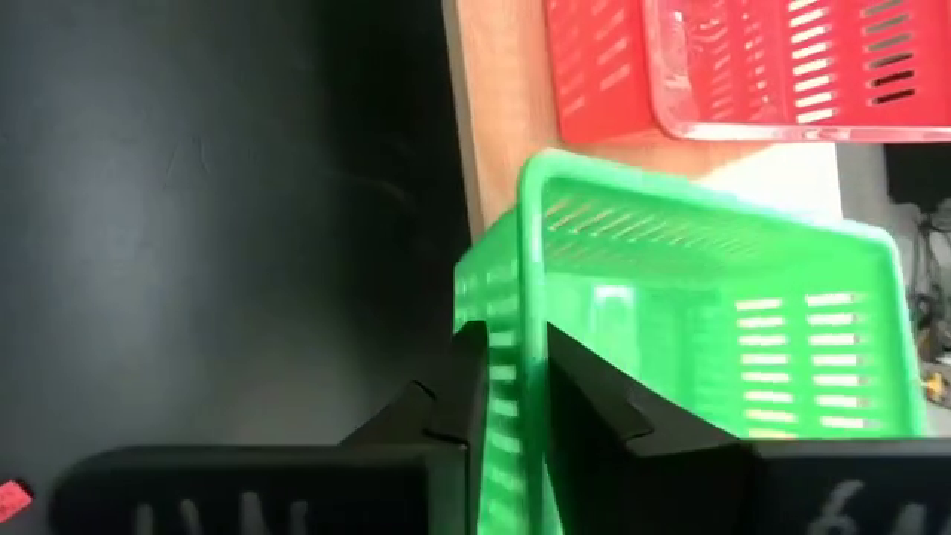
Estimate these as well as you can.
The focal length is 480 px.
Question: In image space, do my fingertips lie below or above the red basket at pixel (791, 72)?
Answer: Below

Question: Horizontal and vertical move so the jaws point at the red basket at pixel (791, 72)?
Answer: Right by 0.13 meters, up by 0.06 meters

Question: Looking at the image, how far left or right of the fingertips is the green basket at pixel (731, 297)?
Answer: Right by 0.09 meters

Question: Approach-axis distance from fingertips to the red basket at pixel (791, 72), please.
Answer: 0.13 meters

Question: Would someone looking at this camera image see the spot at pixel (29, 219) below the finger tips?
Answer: No

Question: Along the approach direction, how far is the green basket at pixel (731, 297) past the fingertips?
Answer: 0.08 meters

